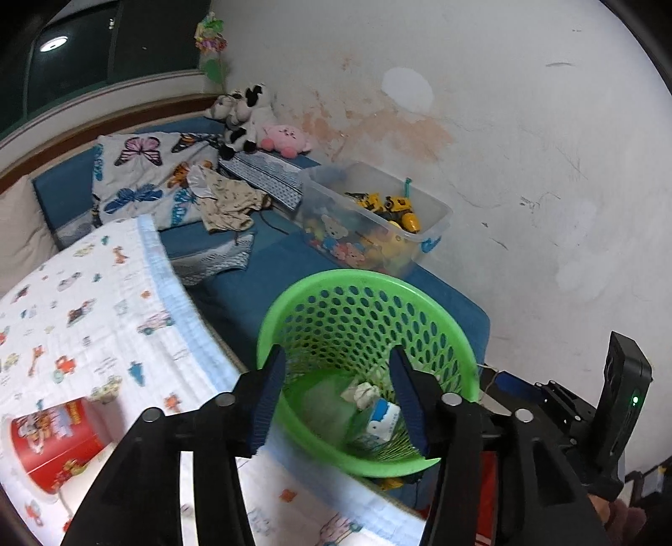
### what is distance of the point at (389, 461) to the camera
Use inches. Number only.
7.9

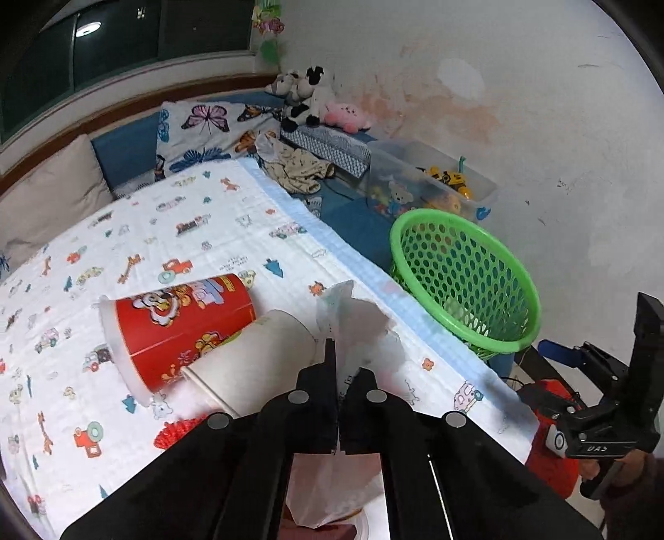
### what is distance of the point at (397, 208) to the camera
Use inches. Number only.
33.0

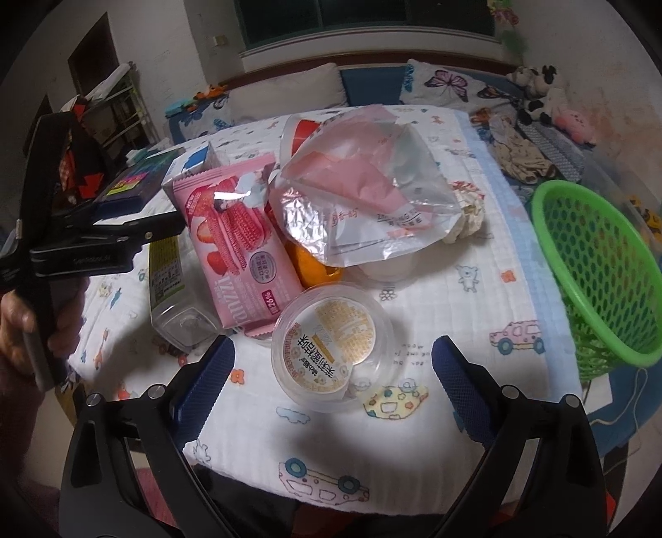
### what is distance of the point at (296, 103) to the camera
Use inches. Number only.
40.8

